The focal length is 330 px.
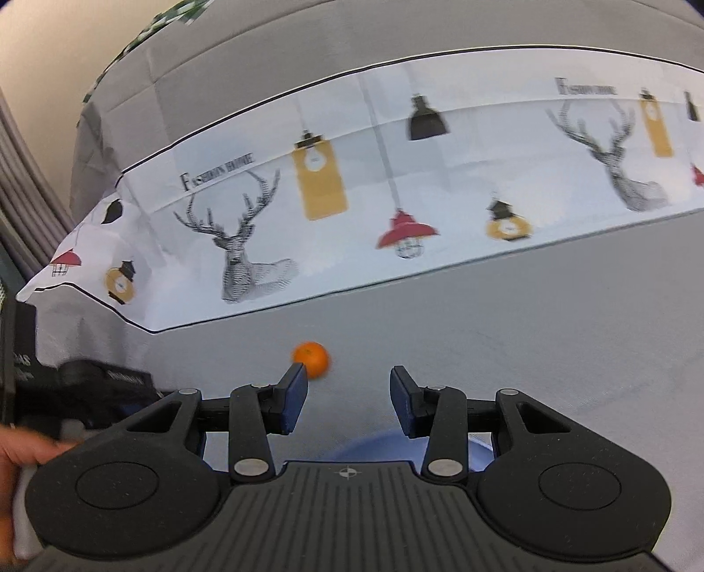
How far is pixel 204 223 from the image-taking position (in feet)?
1.637

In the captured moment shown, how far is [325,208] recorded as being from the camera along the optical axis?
1.495ft

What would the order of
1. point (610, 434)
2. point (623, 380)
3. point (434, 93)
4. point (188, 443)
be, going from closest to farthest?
point (188, 443), point (610, 434), point (623, 380), point (434, 93)

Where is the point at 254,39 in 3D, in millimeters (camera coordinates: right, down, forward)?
(-140, -382, 368)

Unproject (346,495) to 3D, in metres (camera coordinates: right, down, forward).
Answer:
(0.000, 0.035, 0.050)

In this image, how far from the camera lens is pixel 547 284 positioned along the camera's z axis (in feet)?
1.040

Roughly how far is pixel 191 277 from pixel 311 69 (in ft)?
1.240

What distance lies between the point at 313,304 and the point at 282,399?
1.013 feet

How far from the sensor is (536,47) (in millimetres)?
333

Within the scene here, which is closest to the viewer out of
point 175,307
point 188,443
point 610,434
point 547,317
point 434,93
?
point 188,443

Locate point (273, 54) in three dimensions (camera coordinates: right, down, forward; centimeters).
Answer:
(-11.0, -35.4, 38.1)

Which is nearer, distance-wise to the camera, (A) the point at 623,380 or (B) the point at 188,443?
(B) the point at 188,443

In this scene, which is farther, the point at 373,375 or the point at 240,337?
the point at 240,337

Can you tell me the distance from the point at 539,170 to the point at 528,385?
317 millimetres

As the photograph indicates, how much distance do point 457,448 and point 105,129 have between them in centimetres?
66.2

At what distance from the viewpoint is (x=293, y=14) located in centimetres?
34.8

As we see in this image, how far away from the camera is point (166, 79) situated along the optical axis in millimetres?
391

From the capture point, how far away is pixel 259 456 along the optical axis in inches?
2.39

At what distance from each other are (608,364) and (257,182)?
50.7cm

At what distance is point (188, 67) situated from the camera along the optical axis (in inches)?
15.15

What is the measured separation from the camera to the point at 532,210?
39.2cm

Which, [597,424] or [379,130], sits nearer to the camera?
[597,424]

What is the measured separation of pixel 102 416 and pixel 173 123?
0.440 metres
